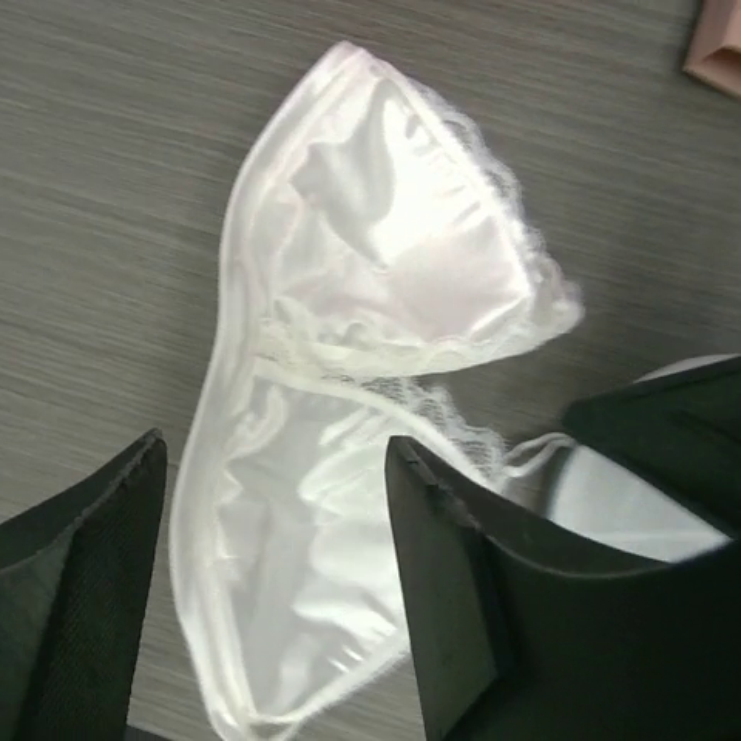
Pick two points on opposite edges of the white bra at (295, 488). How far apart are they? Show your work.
Real size ≈ 26.7 cm
Edges: (202, 691), (467, 121)
Size in pixels = √((467 - 202)² + (691 - 121)²) = 629 px
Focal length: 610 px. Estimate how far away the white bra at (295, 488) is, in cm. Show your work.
Distance = focal length · real size / size in pixels = 610 · 26.7 / 629 = 25.9 cm
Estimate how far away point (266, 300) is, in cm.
21.9
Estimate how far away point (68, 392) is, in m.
0.290
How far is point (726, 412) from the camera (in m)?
0.178
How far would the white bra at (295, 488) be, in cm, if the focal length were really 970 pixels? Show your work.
Distance = focal length · real size / size in pixels = 970 · 26.7 / 629 = 41.2 cm
